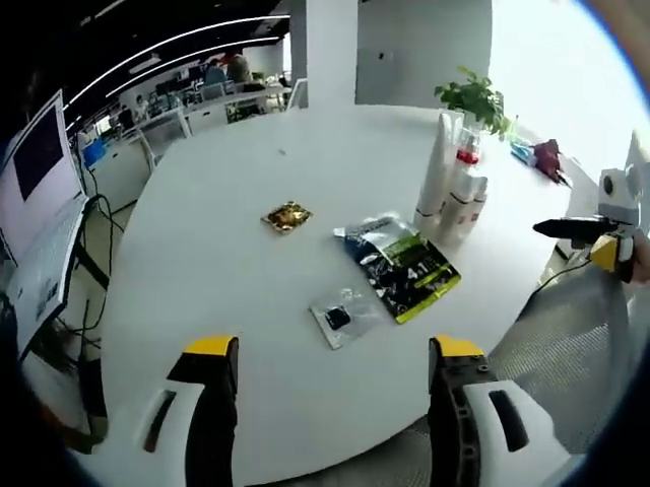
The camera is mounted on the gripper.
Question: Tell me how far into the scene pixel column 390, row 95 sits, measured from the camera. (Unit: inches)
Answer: 99.6 inches.

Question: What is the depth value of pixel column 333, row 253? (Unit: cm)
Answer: 28.6 centimetres.

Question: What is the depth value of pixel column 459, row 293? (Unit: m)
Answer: 0.236 metres.

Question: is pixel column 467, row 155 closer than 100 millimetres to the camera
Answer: No.

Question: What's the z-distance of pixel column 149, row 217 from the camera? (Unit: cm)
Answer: 36.0 centimetres.

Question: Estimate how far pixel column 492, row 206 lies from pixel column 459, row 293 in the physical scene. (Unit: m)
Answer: 0.282 metres.

